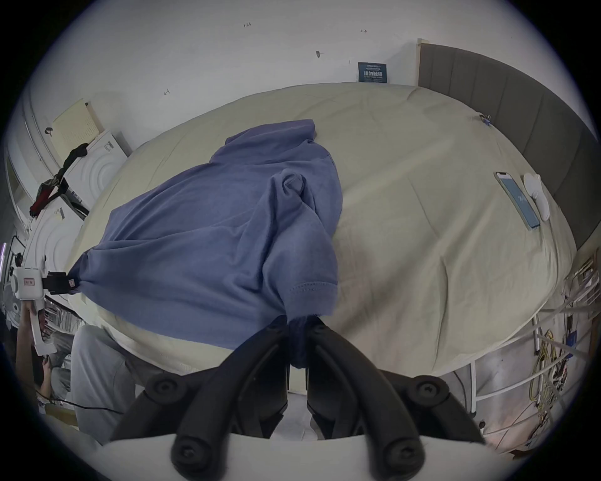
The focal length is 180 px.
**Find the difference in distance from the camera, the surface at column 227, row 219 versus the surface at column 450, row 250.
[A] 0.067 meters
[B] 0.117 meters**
A

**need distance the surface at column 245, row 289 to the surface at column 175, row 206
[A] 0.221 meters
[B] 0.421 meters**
A

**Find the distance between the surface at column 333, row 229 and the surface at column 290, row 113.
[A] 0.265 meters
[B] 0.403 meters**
B

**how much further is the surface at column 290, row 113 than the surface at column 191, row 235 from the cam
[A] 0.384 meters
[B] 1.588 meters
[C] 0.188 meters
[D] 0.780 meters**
C

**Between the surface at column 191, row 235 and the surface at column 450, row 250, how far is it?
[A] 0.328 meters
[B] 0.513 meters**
A

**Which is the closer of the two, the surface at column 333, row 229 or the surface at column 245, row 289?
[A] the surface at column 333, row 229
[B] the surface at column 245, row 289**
B

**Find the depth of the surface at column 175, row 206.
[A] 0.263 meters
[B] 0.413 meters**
A

